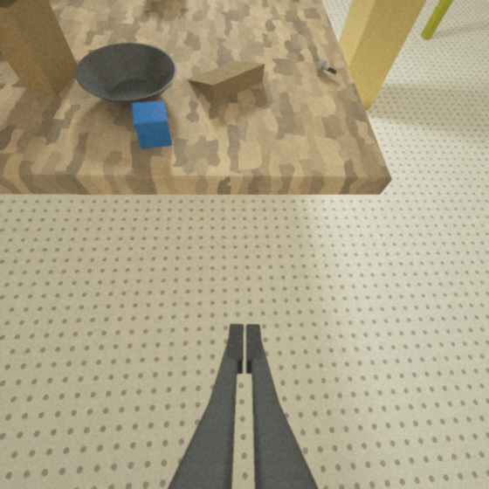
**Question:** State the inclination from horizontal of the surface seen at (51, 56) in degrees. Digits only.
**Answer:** 90

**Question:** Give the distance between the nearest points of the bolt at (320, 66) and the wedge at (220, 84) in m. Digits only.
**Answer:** 0.08

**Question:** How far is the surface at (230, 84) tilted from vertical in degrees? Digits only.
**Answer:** 1

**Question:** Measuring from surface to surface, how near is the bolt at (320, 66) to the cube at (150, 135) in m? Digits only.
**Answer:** 0.22

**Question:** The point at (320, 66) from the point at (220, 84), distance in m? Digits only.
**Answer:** 0.15

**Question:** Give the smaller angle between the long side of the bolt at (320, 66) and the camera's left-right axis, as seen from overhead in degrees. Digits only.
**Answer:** 38

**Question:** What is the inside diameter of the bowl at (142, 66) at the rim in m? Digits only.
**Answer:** 0.10

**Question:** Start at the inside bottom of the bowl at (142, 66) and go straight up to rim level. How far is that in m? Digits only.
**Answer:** 0.03

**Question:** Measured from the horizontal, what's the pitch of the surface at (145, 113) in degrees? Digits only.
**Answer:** 0

